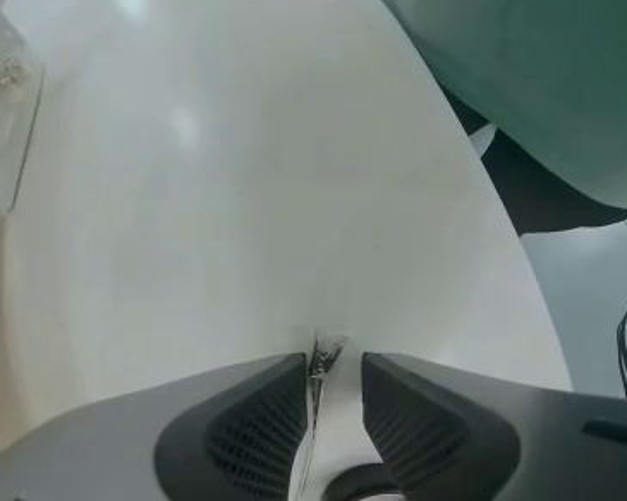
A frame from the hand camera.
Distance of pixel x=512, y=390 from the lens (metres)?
0.06 m.
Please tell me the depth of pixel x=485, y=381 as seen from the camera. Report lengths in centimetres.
7 cm.
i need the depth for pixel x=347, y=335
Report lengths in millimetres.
106 mm.
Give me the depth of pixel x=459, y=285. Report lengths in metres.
0.11 m.
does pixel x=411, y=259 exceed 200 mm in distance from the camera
No.
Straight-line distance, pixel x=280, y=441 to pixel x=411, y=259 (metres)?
0.09 m.
